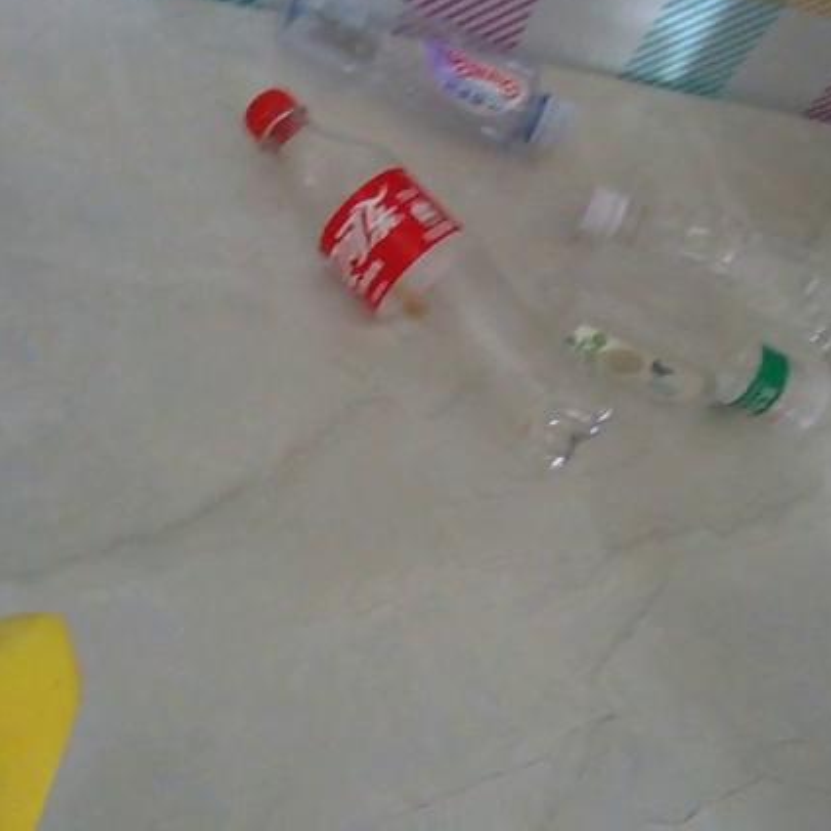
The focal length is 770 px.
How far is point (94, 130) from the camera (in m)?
0.404
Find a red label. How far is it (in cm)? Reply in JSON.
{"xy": [390, 223], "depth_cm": 36.4}
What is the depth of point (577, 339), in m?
0.406
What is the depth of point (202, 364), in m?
0.365
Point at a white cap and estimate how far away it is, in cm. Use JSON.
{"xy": [607, 210], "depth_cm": 44.7}
